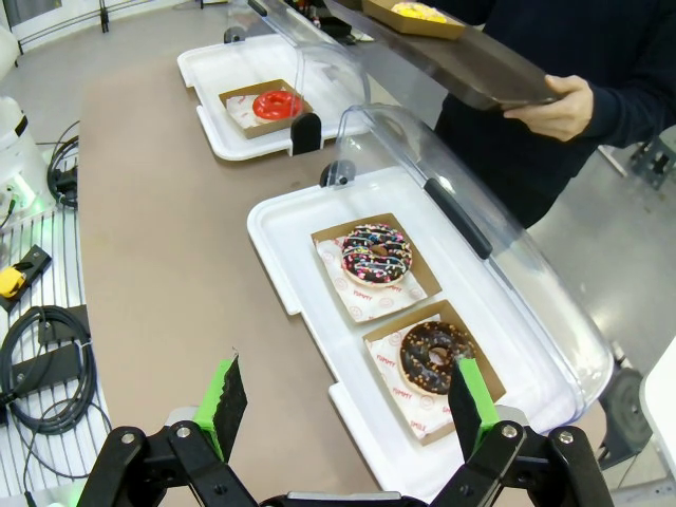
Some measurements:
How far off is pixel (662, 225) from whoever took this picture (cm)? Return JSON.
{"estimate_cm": 220.5}

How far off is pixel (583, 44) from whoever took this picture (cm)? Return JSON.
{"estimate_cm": 42.6}

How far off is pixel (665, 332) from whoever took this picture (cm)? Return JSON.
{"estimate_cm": 165.6}

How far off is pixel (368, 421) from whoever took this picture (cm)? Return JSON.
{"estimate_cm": 40.2}

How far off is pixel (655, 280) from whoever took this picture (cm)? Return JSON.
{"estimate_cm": 186.4}

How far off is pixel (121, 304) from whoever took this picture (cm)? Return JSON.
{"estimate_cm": 45.0}

